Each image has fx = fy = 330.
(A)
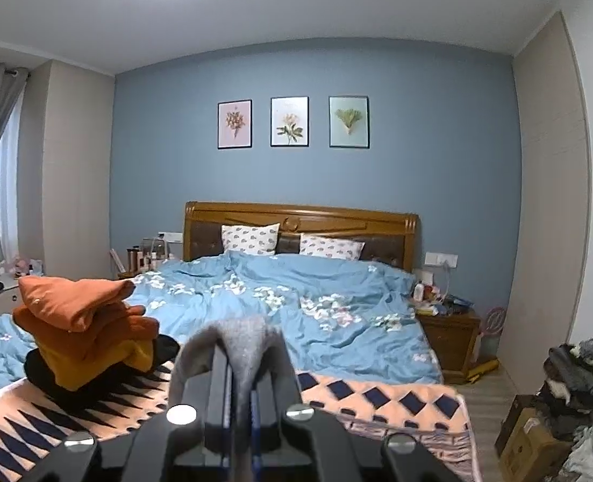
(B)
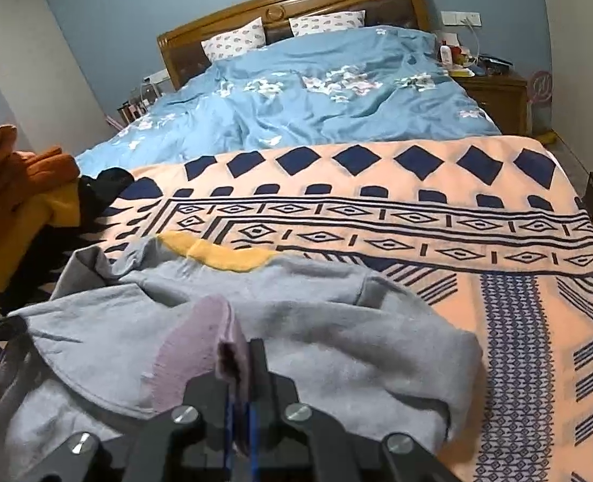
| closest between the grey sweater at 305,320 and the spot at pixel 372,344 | spot at pixel 372,344 |
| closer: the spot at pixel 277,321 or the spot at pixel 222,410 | spot at pixel 222,410 |
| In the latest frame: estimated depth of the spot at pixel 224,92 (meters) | 1.22 |
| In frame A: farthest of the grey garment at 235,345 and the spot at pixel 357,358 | spot at pixel 357,358 |
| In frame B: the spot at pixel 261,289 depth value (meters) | 0.27 |
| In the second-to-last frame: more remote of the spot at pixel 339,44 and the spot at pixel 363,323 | spot at pixel 339,44 |
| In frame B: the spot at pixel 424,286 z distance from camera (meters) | 0.26 |
